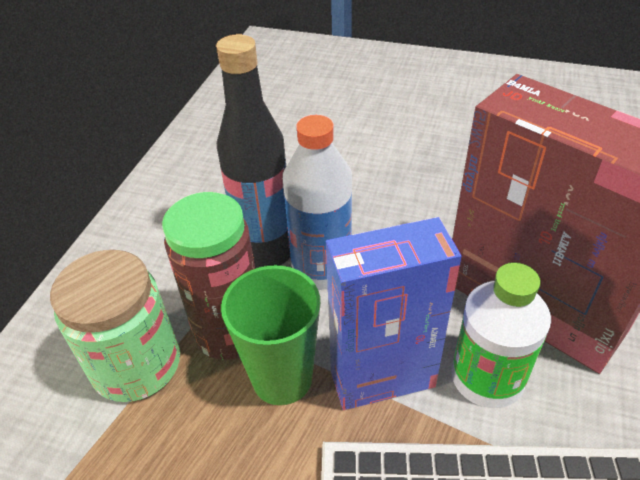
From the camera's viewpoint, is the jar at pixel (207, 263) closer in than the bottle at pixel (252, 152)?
Yep.
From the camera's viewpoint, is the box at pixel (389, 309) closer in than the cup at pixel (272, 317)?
Yep.
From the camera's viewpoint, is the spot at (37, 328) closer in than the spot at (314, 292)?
Nope.
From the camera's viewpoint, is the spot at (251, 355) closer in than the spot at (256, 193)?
Yep.
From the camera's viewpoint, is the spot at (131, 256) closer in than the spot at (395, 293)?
Nope.
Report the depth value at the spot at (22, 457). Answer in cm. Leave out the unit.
48.3
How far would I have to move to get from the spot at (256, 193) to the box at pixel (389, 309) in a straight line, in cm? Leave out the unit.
18.5
